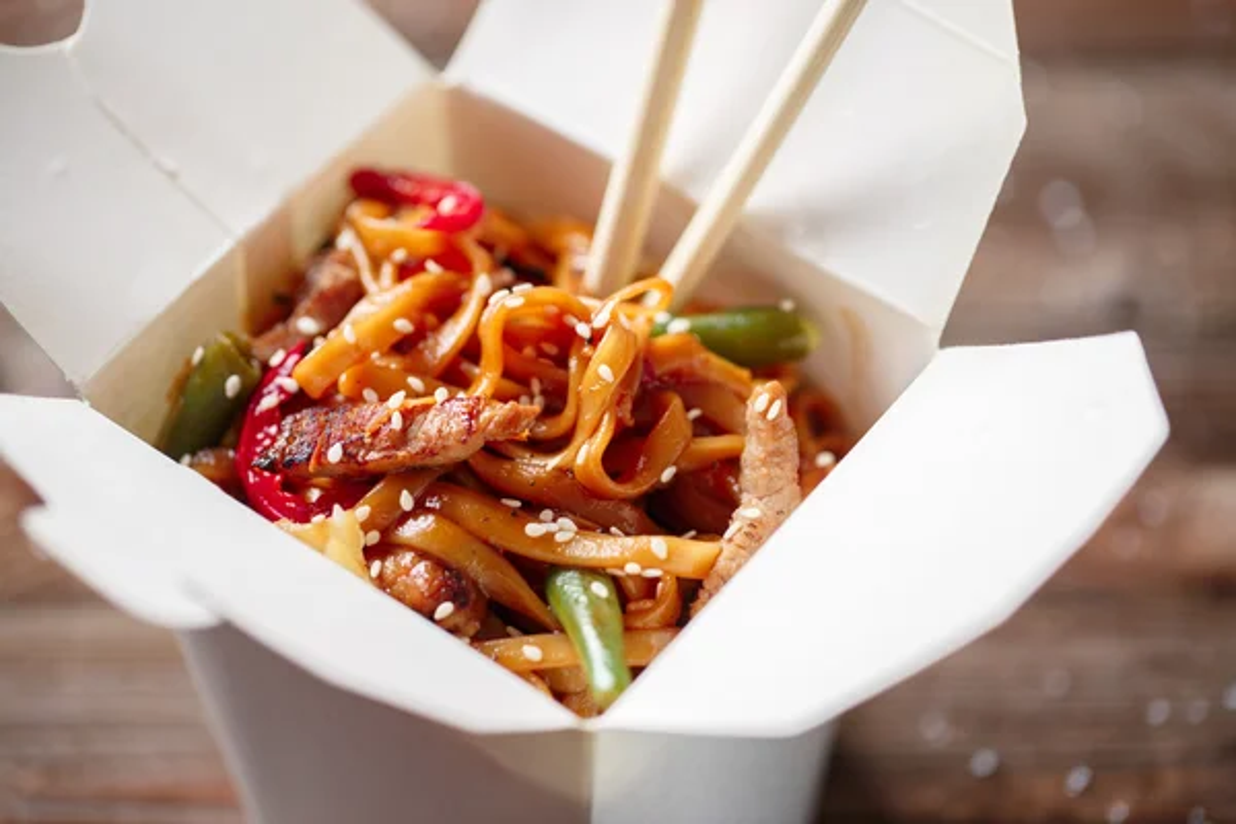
What's the green vegetable piece at pixel 750,334's width in cm?
~1.0 cm.

Determine the length of the cooked meat slice at pixel 386,441. Use cm.
~4.1 cm.

How far should the jaws open to grab the cooked noodle pile in cm?
~8.5 cm.

Next, the distance between the cooked meat slice at pixel 386,441 and the green vegetable piece at pixel 750,334. Use cm.
~7.0 cm.

From the red chili pepper at pixel 264,437, how far is the cooked noodle pile at pixel 516,431 in cm?
~4.3 cm.

